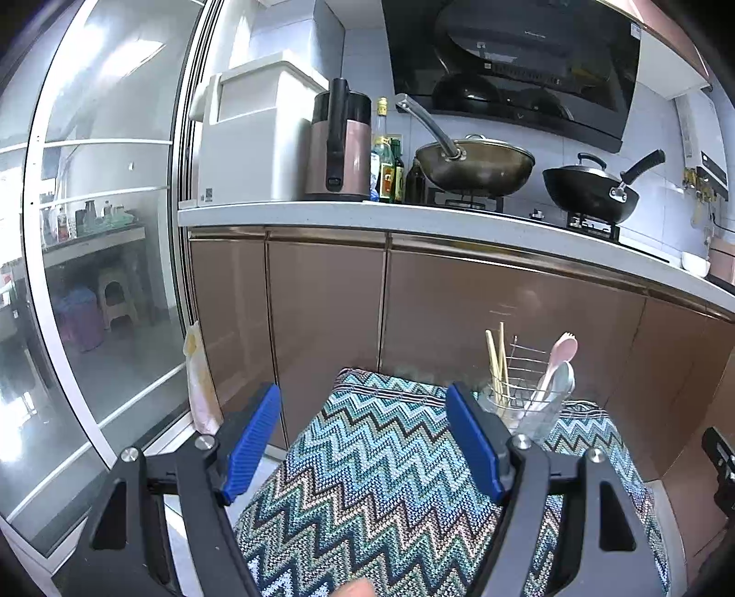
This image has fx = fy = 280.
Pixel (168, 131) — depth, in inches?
24.9in

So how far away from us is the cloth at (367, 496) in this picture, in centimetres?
30.6cm

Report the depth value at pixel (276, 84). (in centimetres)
44.4cm

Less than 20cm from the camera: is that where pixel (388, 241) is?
no

